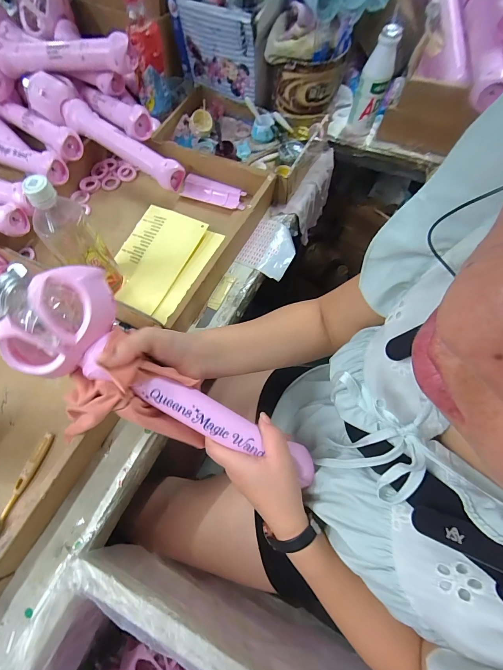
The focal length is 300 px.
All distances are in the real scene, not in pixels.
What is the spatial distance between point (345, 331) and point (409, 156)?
487 mm

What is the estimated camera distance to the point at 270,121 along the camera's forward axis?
66.9 centimetres

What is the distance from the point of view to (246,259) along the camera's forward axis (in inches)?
21.10

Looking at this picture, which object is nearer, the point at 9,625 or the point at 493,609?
the point at 493,609

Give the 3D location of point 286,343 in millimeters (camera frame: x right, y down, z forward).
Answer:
(37, 17, 379)

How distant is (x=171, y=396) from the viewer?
280mm

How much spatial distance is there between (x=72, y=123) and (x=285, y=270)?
1.590ft

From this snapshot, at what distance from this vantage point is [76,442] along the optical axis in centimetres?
31.1

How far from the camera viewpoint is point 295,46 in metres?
0.587

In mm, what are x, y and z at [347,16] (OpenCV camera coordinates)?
(140, -499, 573)

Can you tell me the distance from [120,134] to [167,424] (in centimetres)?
53.8

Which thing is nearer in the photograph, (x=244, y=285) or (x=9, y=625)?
(x=9, y=625)

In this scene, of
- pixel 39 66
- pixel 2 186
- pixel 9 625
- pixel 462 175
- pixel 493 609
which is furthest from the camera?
pixel 39 66

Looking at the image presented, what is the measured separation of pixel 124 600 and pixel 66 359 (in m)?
0.260

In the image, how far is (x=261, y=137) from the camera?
0.666 meters

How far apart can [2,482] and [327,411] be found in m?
0.437

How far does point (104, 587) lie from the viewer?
10.54 inches

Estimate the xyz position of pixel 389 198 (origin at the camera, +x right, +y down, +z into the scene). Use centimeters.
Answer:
(35.4, -35.2, 92.2)

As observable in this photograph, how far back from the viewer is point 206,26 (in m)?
0.583

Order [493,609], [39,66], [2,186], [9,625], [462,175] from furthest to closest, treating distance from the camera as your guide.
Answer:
[39,66] > [2,186] > [9,625] > [462,175] > [493,609]

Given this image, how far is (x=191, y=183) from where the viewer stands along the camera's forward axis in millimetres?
595

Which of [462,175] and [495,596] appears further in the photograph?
[462,175]

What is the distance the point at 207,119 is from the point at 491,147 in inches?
23.98
